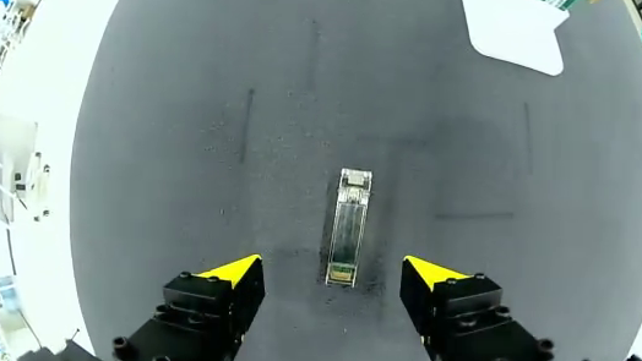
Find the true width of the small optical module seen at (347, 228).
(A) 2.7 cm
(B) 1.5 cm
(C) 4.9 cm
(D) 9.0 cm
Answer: B
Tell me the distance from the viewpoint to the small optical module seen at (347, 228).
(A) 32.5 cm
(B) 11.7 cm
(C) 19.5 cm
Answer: B
